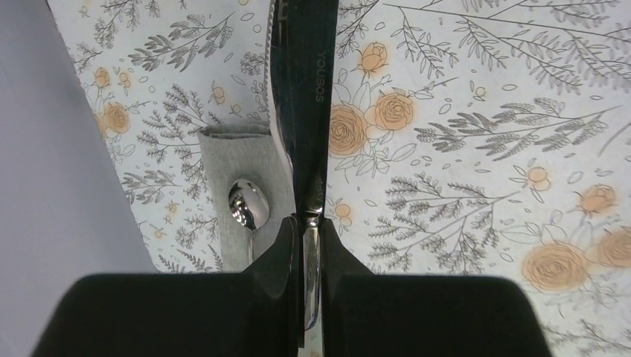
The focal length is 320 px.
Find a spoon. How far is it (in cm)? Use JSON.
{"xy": [248, 201], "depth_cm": 25.8}
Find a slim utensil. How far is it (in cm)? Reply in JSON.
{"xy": [303, 111], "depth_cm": 11.4}
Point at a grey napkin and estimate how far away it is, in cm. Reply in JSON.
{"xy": [223, 160], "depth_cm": 24.7}
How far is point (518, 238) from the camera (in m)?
0.23
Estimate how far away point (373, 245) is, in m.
0.26
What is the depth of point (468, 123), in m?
0.21
